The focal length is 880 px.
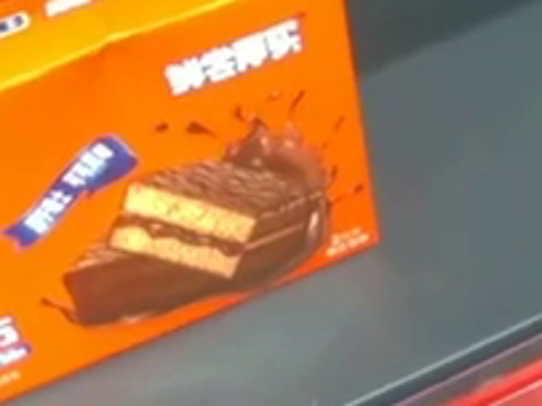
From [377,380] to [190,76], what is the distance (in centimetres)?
10.0

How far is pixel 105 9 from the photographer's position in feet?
0.69

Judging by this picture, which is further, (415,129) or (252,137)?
(415,129)

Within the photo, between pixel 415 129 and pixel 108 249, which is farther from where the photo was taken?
pixel 415 129

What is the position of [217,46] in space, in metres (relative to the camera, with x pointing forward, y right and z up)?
(0.217, -0.013, 0.038)

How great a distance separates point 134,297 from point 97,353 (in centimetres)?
2.4

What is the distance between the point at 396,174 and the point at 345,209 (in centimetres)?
4.4

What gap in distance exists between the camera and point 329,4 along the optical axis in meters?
0.22

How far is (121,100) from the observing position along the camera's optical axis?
0.709ft

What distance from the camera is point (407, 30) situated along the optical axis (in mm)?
362

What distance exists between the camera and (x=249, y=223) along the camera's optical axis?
10.11 inches

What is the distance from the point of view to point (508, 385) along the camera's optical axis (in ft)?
0.80

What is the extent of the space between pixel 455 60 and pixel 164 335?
0.520ft

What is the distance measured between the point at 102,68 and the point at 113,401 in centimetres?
10.5

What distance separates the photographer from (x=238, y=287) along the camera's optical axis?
273 mm

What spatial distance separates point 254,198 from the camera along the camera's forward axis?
0.825 ft

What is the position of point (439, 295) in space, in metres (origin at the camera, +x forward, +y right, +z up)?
(0.266, 0.051, -0.028)

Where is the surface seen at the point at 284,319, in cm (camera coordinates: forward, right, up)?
(27.0, 0.4, -3.6)

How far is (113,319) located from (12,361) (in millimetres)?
32

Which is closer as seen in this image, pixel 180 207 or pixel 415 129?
pixel 180 207

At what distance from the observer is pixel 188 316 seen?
0.27 metres
